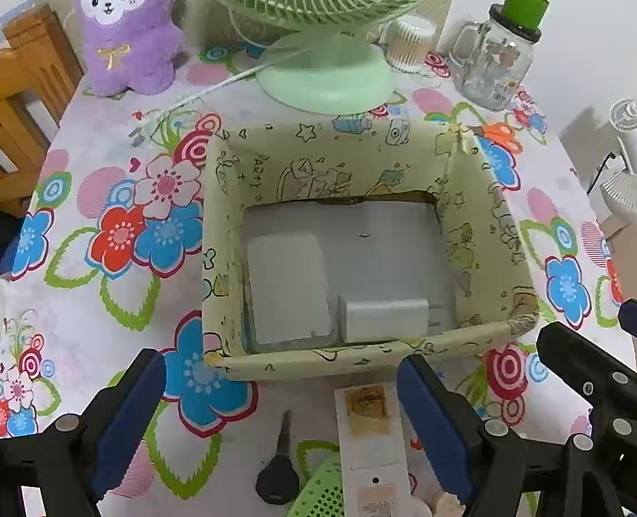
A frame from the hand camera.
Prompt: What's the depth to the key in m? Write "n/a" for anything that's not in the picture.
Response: Around 0.21 m.

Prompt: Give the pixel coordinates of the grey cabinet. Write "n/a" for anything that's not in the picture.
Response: n/a

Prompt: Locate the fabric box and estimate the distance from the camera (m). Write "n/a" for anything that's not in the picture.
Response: (x=487, y=219), 0.22 m

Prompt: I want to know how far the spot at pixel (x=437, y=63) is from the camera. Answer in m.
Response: Around 0.44 m.

